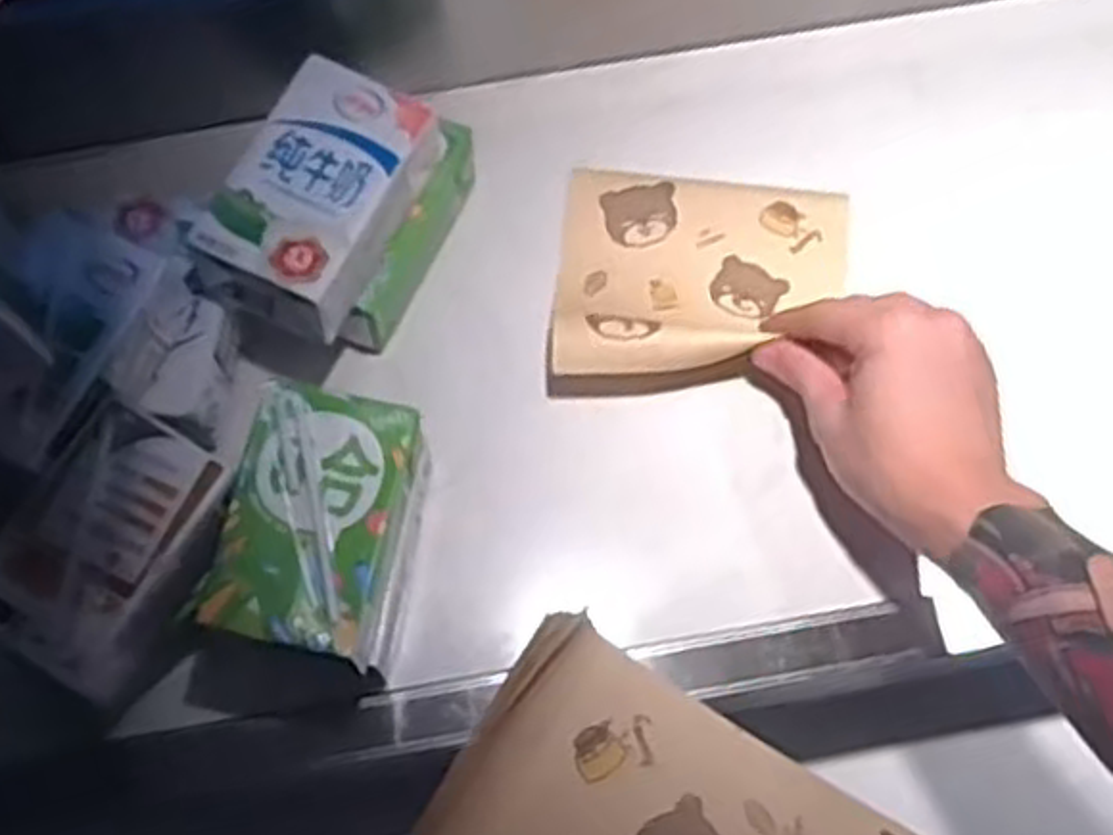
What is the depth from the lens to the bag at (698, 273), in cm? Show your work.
Opposite edges: (557, 273), (847, 273)
Real size parallel to the image plane ≈ 13.9 cm
Size in pixels = 847 - 557 = 290 px
Focal length ≈ 1190 px
Depth = focal length × real size / size in pixels = 1190 × 13.9 / 290 = 57.0 cm
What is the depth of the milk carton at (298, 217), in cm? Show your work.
Opposite edges: (379, 82), (246, 309)
Real size parallel to the image plane ≈ 11.7 cm
Size in pixels = √((379 - 246)² + (309 - 82)²) = 263 px
Depth = focal length × real size / size in pixels = 1190 × 11.7 / 263 = 52.9 cm
